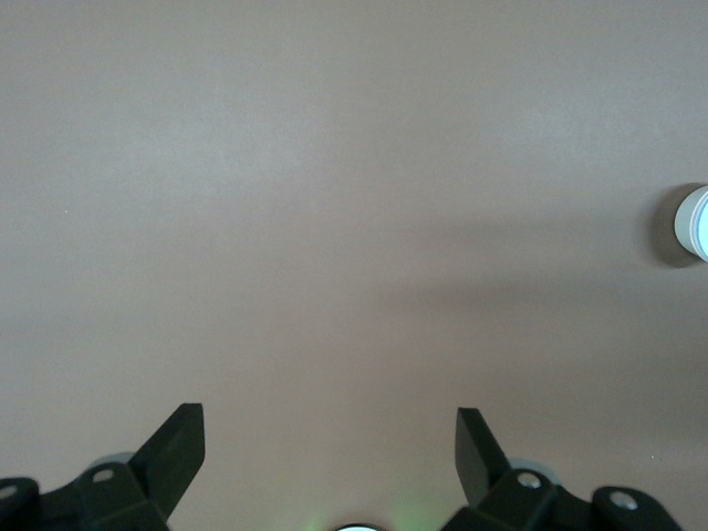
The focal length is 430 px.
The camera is 60 cm above the table.
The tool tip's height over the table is 45 cm.
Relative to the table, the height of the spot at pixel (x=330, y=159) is 0 cm.
